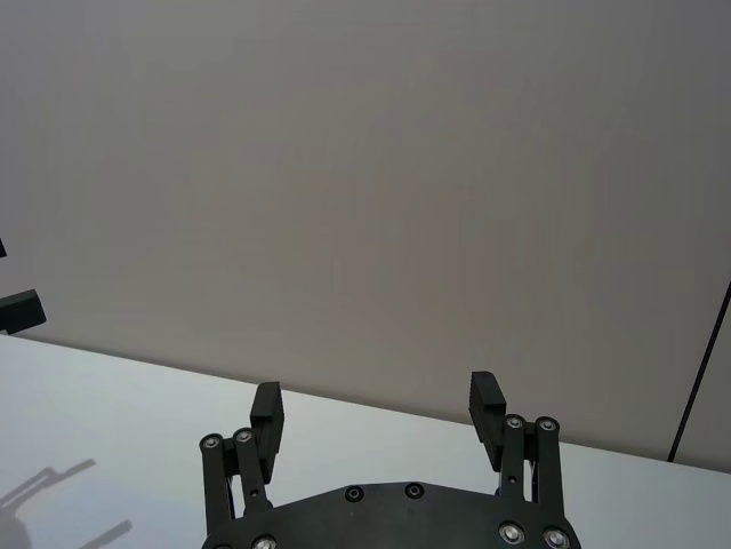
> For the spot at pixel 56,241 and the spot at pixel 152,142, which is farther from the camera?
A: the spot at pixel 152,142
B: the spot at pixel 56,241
B
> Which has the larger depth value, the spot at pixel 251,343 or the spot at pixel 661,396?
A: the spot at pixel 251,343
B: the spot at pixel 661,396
A
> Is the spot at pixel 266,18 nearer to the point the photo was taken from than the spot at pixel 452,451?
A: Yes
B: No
A
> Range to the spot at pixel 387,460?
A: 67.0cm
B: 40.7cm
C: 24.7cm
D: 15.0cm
B
